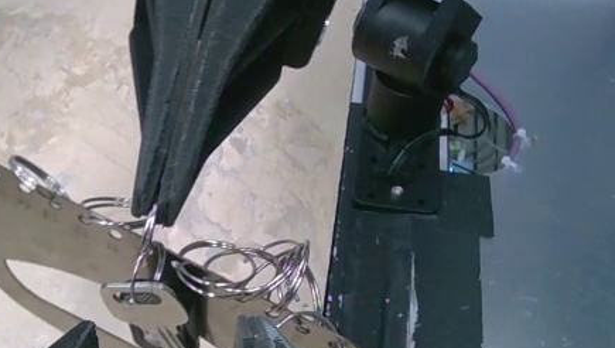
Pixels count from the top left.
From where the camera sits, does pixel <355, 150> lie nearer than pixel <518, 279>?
No
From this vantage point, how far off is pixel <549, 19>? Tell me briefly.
Roughly 0.71 m from the viewpoint.
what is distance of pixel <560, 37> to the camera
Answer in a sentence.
The depth is 0.69 m.
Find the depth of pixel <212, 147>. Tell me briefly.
0.17 m.
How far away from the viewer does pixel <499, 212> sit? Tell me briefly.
Depth: 0.53 m.
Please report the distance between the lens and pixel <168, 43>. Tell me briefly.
Roughly 0.15 m.
